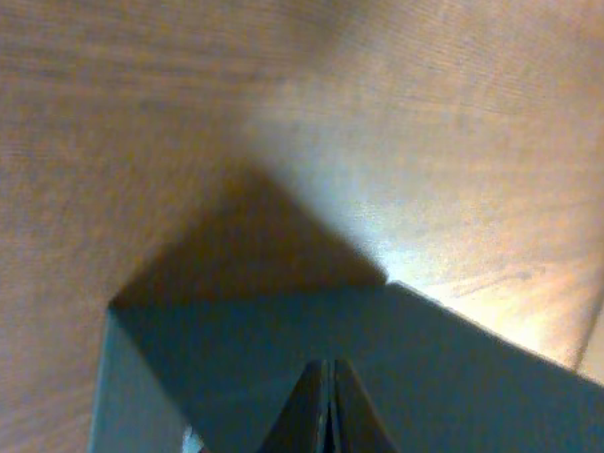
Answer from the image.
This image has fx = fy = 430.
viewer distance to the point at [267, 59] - 21 cm
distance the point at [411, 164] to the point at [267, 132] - 12 cm
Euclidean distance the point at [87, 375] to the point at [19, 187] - 9 cm
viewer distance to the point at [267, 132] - 22 cm
